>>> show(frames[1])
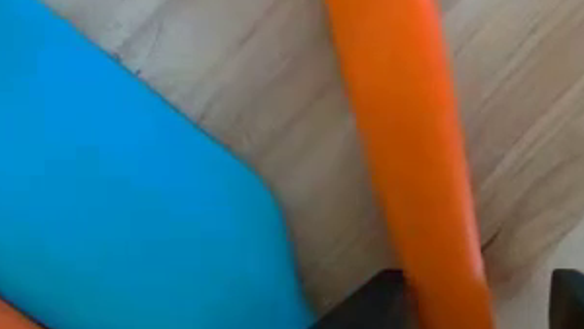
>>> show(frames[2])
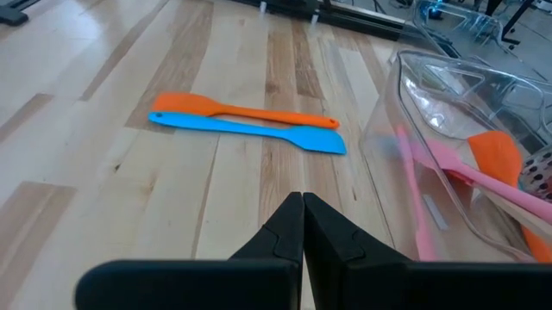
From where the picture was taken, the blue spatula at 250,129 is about 0.302 m away.
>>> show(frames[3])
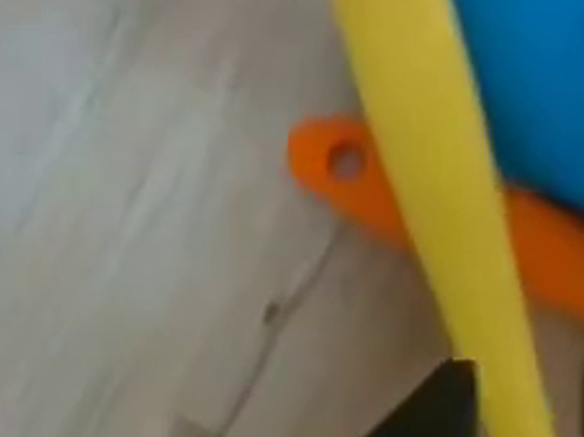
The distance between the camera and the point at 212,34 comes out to 0.152 m.
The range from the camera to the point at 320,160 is 0.143 m.
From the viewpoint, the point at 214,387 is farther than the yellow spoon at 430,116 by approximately 0.024 m.
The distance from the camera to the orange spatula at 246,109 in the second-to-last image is 0.321 m.
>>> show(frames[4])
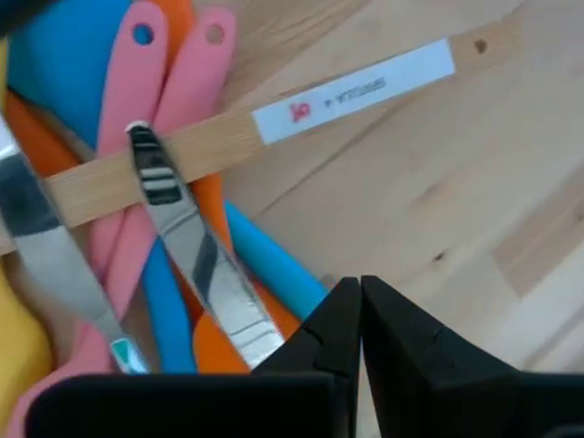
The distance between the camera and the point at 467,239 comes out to 0.209 m.
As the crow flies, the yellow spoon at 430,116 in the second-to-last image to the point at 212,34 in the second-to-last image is 0.045 m.
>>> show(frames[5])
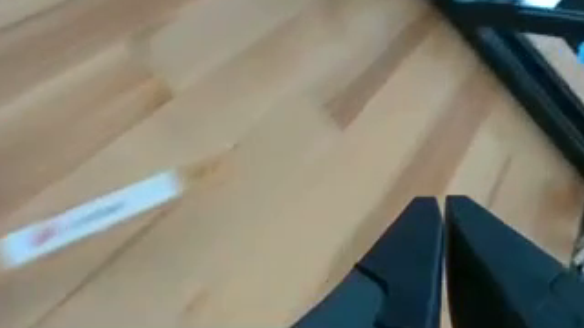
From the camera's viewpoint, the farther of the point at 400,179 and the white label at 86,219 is the point at 400,179.
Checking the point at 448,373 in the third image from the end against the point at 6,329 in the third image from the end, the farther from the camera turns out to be the point at 6,329 in the third image from the end.
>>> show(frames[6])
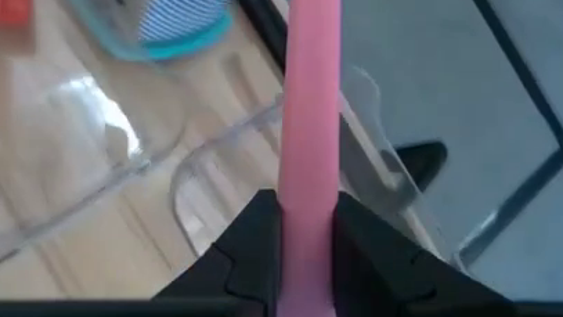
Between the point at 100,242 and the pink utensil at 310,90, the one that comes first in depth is the pink utensil at 310,90.
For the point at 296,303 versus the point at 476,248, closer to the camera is the point at 296,303.
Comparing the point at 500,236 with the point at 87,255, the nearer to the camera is the point at 87,255.
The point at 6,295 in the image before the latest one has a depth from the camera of 0.276 m.
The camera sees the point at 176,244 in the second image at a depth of 0.203 m.
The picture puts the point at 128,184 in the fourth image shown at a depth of 0.143 m.
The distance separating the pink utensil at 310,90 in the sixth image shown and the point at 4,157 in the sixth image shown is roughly 0.298 m.
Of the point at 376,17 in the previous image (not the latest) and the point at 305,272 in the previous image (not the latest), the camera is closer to the point at 305,272 in the previous image (not the latest).
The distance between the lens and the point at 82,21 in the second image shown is 0.379 m.
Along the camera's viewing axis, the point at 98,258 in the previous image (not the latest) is 0.300 m out.
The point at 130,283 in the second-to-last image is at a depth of 0.303 m.
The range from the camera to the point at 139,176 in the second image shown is 0.233 m.
